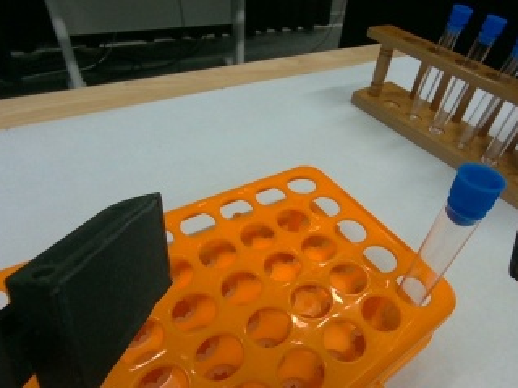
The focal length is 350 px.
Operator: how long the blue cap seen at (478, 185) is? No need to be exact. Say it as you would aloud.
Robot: Twenty-three millimetres.
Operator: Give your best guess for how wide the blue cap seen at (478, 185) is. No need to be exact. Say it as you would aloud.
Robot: Fifteen millimetres.
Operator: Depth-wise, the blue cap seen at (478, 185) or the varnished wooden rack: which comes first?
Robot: The blue cap.
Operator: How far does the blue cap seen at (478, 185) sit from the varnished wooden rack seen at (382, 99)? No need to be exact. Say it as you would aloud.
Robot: Two hundred ninety-seven millimetres.
